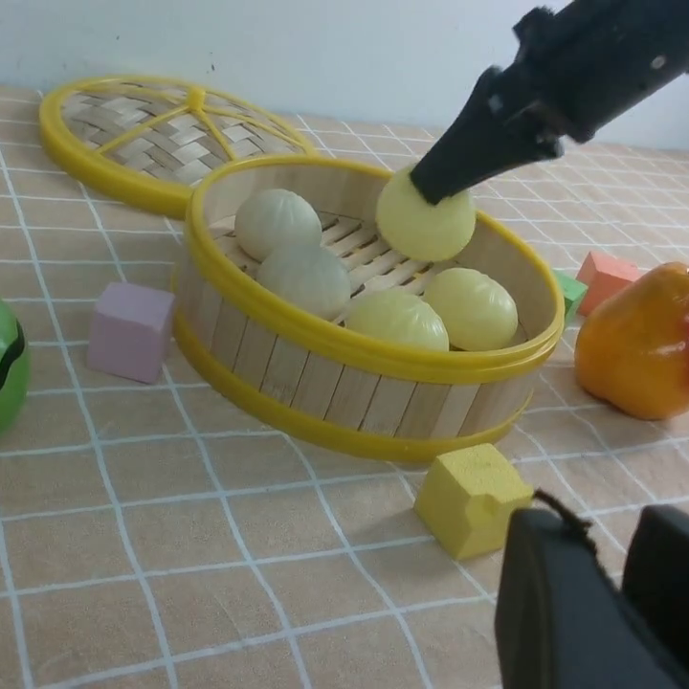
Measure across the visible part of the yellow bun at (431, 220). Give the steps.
Actual span ~ 6.0 cm
Opposite edges: (378, 197), (470, 238)
Apparent span = sqrt((470 - 378)**2 + (238 - 197)**2) = 101 px
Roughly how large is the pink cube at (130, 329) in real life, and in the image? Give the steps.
Actual span ~ 4.7 cm
Opposite edges: (119, 376), (141, 286)
Apparent span = sqrt((141 - 119)**2 + (376 - 286)**2) = 93 px
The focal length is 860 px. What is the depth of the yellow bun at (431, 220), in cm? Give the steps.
Depth = focal length * actual span / apparent span = 860 * 6.0 / 101 = 51.1 cm
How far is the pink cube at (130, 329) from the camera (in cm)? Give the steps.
Depth = focal length * actual span / apparent span = 860 * 4.7 / 93 = 43.5 cm
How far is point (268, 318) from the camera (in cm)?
41.1
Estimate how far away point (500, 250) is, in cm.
54.6
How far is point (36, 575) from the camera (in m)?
0.328
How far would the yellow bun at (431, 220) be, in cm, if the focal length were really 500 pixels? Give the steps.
Depth = focal length * actual span / apparent span = 500 * 6.0 / 101 = 29.7 cm
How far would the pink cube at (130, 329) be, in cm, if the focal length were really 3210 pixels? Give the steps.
Depth = focal length * actual span / apparent span = 3210 * 4.7 / 93 = 162.2 cm
